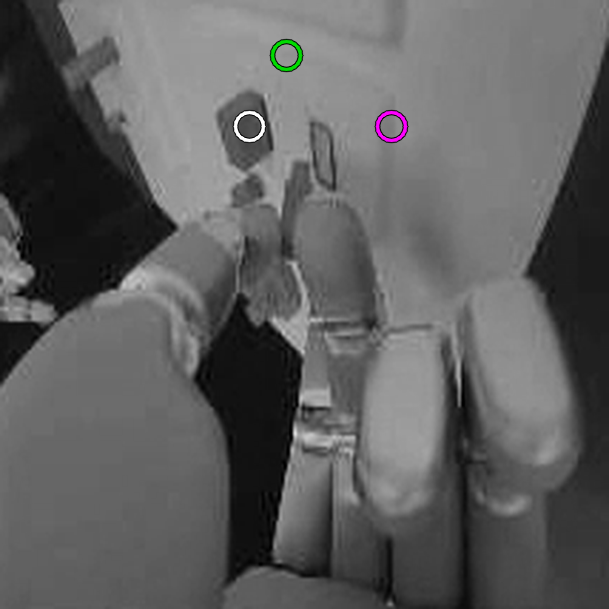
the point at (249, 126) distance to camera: 146 mm
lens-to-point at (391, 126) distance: 115 mm
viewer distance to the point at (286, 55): 127 mm
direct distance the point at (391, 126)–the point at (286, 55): 44 mm
